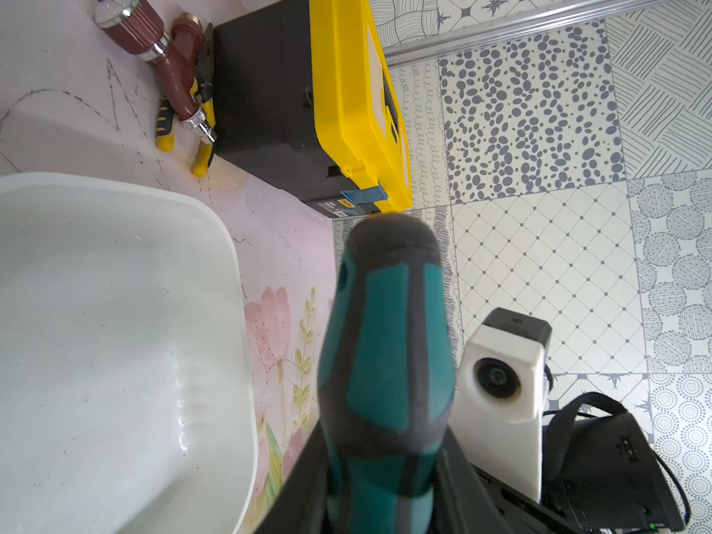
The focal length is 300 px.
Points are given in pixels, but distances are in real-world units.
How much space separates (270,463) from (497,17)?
86.9cm

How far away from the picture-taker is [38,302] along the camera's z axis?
193 mm

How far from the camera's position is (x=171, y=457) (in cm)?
26.8

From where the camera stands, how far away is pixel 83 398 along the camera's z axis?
0.211 m

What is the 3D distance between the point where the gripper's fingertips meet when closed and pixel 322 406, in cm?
2.6

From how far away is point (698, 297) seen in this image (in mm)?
516

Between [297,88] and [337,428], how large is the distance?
0.292 meters

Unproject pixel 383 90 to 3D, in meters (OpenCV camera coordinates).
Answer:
(0.035, -0.208, 0.369)

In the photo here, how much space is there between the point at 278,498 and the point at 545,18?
2.807 feet

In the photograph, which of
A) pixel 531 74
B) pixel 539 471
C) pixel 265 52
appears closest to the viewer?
pixel 539 471

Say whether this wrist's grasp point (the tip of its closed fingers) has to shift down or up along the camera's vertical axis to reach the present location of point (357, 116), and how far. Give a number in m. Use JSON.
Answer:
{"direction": "up", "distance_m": 0.184}

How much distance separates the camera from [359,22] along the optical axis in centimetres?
28.8

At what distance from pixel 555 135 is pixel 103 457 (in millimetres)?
802

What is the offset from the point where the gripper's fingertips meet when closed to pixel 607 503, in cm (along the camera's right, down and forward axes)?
(14.2, 8.3, 7.3)

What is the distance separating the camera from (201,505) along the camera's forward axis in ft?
0.861

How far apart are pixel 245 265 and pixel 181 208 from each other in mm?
163

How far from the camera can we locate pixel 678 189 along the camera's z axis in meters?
0.525

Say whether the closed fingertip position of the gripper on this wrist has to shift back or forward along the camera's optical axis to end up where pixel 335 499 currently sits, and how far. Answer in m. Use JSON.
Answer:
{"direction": "back", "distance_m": 0.024}

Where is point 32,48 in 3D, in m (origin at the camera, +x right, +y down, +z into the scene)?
(-0.203, -0.130, 0.202)

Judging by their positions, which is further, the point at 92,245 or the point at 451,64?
the point at 451,64

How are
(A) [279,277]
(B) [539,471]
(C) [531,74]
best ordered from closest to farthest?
(B) [539,471], (A) [279,277], (C) [531,74]

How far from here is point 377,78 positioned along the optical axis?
0.344 m

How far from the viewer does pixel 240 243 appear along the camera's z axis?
37.8cm

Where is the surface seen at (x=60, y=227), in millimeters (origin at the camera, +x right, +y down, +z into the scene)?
(-182, -24, 200)

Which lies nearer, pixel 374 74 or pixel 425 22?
pixel 374 74

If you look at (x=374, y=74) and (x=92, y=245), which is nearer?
(x=92, y=245)

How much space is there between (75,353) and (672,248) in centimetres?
85.6
